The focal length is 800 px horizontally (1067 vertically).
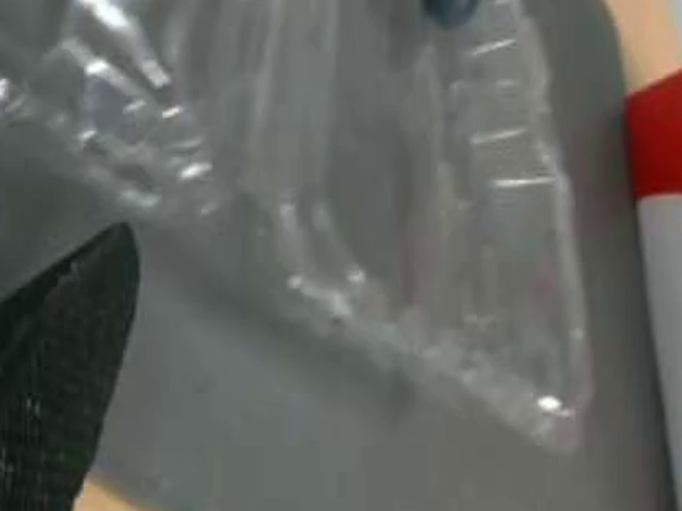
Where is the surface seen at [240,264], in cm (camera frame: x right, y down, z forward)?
(-2.0, 0.1, 16.1)

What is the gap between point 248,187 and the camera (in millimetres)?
169

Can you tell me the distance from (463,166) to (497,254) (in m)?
0.024

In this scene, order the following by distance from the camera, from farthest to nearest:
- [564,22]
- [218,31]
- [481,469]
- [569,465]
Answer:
[564,22], [569,465], [481,469], [218,31]

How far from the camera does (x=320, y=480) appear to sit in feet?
0.546

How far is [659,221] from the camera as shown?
443 millimetres

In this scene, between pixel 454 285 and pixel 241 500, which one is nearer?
pixel 241 500

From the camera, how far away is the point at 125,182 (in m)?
0.142

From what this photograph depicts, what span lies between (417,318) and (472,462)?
3.5 cm

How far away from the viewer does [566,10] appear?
43.9 centimetres

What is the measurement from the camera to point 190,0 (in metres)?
0.166

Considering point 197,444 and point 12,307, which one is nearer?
point 12,307

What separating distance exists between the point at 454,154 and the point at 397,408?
3.15 inches

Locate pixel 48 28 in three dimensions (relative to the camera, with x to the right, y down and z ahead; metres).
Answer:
(-0.050, -0.029, 0.135)

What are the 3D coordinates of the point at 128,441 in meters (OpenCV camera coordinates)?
(-0.034, 0.022, 0.131)

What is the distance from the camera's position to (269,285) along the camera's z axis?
0.168 meters

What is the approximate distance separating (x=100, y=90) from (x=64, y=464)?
0.060 metres

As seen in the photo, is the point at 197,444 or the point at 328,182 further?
the point at 328,182

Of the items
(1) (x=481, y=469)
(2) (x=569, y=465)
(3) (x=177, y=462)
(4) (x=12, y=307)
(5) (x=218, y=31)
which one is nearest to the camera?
(4) (x=12, y=307)

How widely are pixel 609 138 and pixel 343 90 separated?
286 mm

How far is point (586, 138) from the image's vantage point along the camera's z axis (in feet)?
1.337

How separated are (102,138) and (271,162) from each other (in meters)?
0.045

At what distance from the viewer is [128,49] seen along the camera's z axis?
0.149 m
